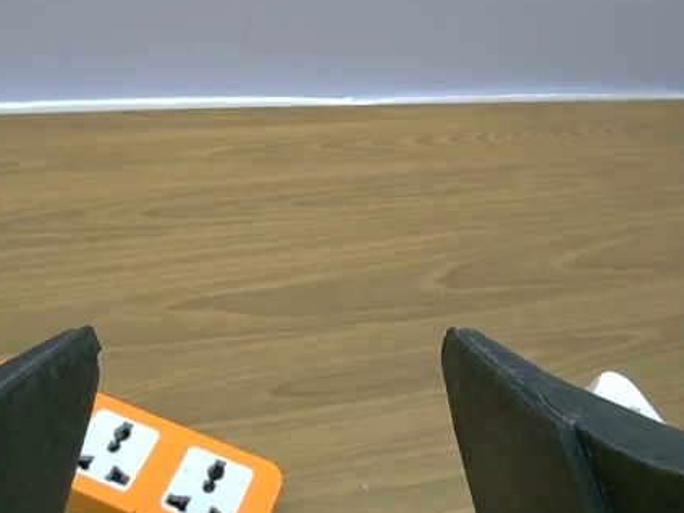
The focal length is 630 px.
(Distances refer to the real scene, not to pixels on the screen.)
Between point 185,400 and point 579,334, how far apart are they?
272 millimetres

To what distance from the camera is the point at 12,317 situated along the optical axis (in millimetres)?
367

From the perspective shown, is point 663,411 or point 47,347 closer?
point 47,347

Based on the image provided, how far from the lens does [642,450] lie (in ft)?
0.254

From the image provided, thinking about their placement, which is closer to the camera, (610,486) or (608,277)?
(610,486)

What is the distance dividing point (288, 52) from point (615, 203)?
323mm

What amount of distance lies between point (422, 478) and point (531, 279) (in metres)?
0.196

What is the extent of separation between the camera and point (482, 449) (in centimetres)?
12.6

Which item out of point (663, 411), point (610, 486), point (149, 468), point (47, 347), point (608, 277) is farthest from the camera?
point (608, 277)

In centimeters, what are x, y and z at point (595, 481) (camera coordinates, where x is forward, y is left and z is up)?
(8.0, -3.1, -2.8)

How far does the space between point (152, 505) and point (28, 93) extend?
40.5 cm

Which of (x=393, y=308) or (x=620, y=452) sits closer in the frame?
(x=620, y=452)

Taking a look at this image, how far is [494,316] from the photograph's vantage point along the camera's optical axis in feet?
1.460

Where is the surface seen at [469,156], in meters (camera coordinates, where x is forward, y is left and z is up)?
(0.590, -0.116, 0.091)

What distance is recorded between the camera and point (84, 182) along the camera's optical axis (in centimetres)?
46.7

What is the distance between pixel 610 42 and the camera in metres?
0.699

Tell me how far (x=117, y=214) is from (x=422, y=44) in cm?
34.7

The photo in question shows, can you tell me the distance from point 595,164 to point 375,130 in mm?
213

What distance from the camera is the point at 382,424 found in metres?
0.363

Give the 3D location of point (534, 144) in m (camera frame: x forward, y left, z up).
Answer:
(0.626, -0.184, 0.107)

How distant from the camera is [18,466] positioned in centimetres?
10.4

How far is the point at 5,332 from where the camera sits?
358 mm

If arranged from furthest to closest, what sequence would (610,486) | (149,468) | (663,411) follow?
(663,411)
(149,468)
(610,486)
